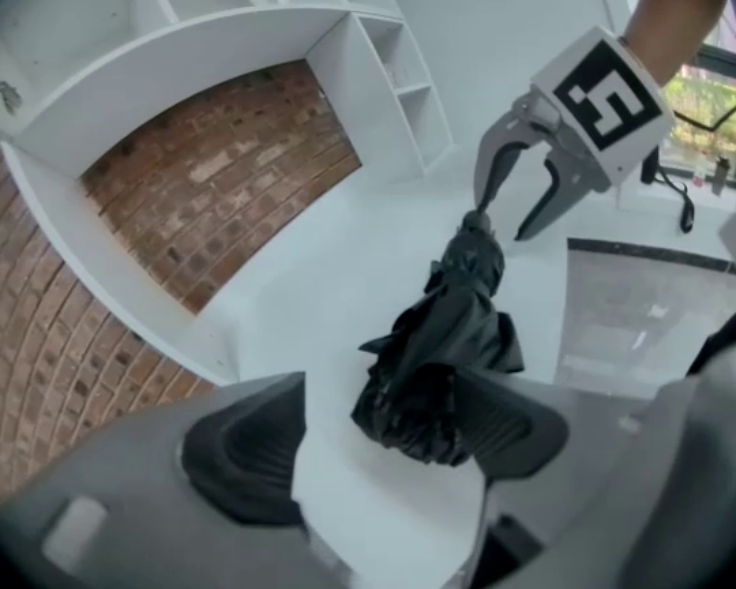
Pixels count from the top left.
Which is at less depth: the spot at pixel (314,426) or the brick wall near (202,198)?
the spot at pixel (314,426)
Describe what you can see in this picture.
A folded black umbrella lies on a curved white surface between two grippers, one of them marked with a black-and-white square pattern, with white shelving, red-brown brick and a window around them.
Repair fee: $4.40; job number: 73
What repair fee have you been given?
The repair fee is $4.40.
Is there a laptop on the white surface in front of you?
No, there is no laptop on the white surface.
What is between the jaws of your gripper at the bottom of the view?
A folded black umbrella
